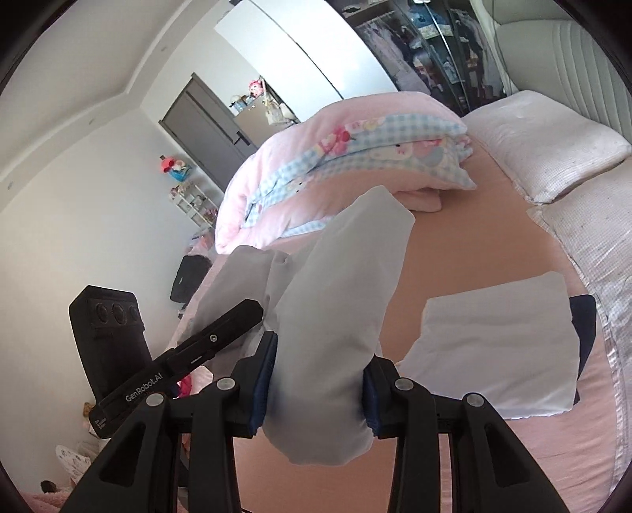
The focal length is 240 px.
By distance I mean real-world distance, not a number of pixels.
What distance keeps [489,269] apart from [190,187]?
2.890 metres

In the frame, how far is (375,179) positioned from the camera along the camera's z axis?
53.6cm

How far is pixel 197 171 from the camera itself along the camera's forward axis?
8.658ft

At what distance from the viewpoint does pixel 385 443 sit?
281 mm

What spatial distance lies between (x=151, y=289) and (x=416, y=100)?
2.502 m

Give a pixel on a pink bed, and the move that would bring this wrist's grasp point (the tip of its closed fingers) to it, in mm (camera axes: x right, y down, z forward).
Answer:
[454,253], offset (276, -79, 300)

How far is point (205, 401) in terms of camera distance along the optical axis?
64 mm

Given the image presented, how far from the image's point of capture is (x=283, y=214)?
0.738 meters

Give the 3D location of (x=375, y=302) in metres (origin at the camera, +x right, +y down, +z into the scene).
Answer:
(0.026, 0.012, 0.105)

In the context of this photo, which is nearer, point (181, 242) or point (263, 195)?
point (263, 195)

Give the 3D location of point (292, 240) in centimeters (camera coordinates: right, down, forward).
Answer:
(-8.7, -12.8, 92.1)

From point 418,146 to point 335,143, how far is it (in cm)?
21.3

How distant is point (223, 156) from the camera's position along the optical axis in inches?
100.15

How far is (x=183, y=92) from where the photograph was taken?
73.71 inches

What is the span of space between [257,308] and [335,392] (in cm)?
7.5

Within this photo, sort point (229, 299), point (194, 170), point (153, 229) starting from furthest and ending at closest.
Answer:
point (194, 170) → point (153, 229) → point (229, 299)

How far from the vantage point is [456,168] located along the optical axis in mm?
452

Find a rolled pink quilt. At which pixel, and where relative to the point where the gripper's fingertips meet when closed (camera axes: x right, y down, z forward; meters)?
[316,166], offset (0.001, -0.354, 0.538)

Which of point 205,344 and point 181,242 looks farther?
point 181,242
